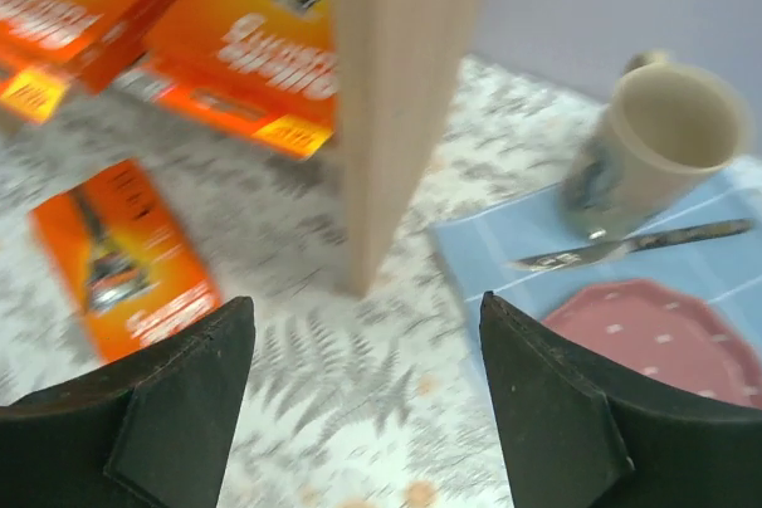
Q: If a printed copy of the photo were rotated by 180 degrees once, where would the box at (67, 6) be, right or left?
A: right
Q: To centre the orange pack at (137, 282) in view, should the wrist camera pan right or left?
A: left
